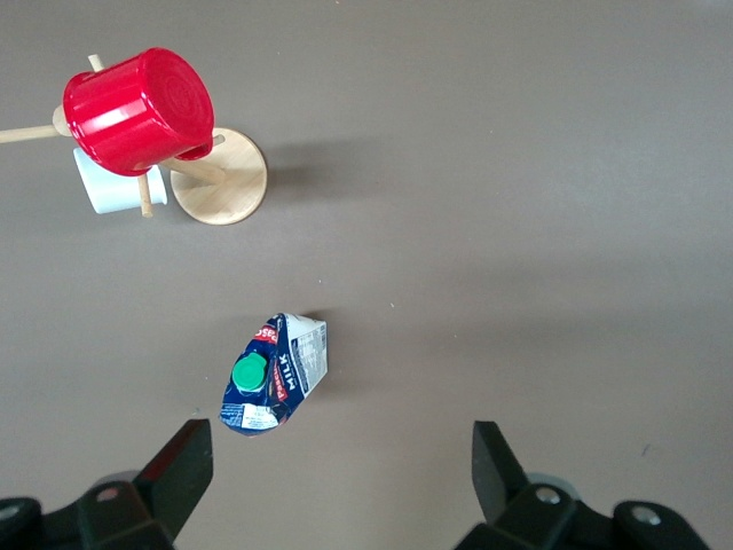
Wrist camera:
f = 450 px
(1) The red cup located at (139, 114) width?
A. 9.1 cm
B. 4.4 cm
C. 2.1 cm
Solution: A.
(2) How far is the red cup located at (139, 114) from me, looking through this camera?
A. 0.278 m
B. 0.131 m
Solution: A.
